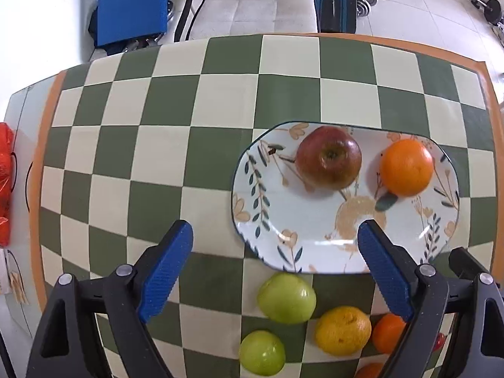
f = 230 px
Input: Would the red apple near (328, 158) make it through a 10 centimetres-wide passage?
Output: Yes
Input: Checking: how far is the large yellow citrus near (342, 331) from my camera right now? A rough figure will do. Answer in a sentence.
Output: The estimated depth of the large yellow citrus near (342, 331) from the camera is 0.17 metres.
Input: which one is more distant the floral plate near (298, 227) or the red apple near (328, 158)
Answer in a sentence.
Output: Looking at the floral plate near (298, 227) and the red apple near (328, 158), the one further back is the floral plate.
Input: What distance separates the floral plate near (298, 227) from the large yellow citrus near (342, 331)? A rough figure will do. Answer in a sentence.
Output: The estimated distance from the large yellow citrus near (342, 331) to the floral plate near (298, 227) is 0.12 metres.
